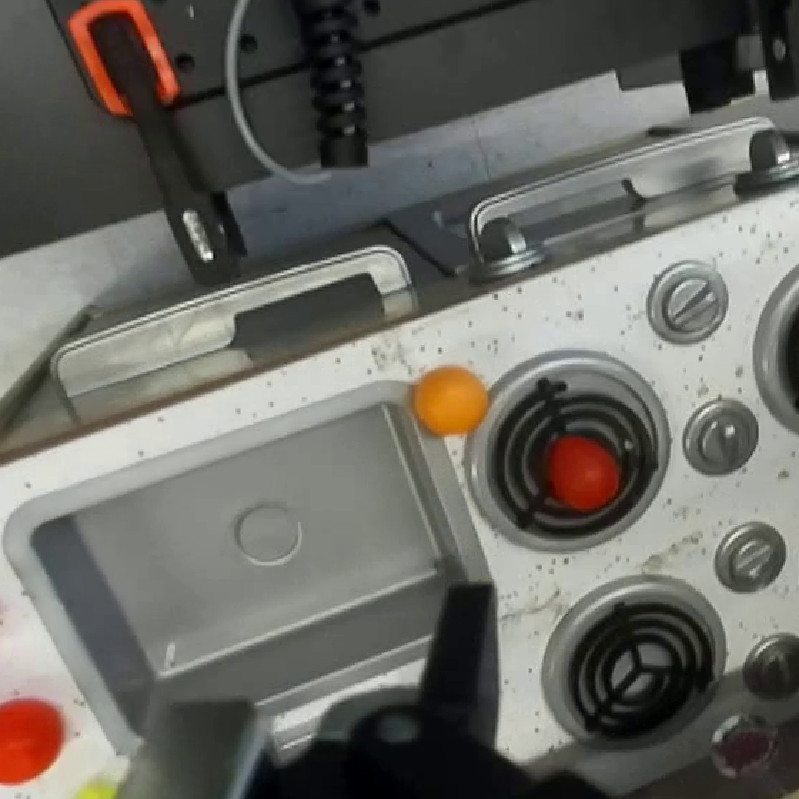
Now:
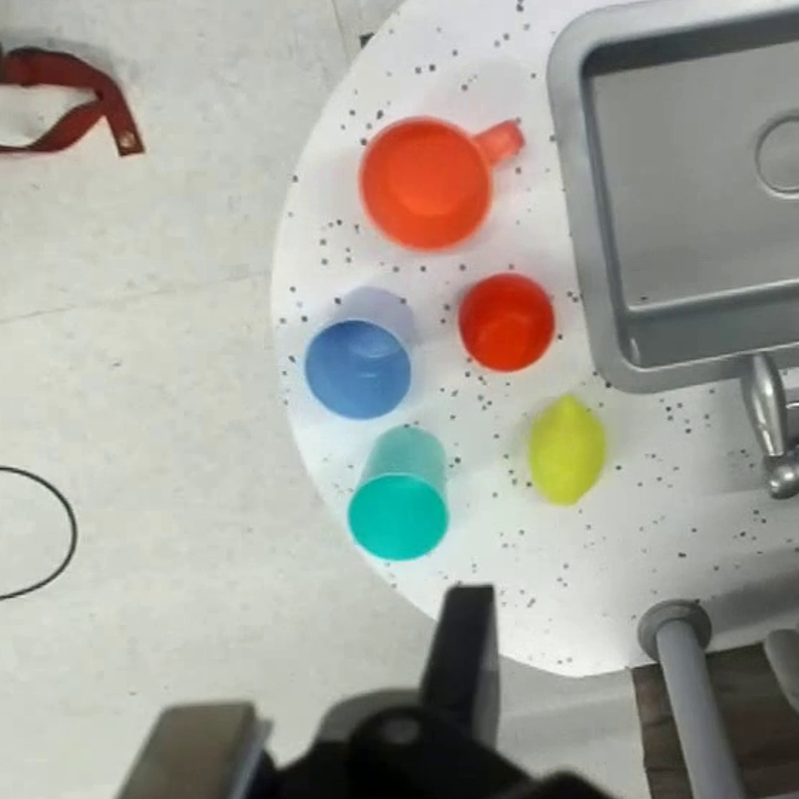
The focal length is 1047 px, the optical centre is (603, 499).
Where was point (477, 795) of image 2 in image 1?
on the gripper
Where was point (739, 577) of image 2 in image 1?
out of view
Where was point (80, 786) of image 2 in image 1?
out of view
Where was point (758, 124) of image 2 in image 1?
[231, 517]
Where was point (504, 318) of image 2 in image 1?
[6, 746]
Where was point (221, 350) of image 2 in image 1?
out of view
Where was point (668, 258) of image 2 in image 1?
[182, 631]
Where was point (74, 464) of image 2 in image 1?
out of view
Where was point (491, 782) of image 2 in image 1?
on the gripper
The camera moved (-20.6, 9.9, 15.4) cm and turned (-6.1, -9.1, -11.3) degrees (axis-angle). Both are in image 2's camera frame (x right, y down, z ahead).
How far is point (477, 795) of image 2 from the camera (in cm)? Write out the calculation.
Match in image 1: it moves with the camera, so can't triangulate
Estimated depth: about 9.9 cm
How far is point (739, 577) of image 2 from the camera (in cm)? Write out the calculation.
Match in image 1: out of view, so can't triangulate
Estimated depth: about 59.7 cm
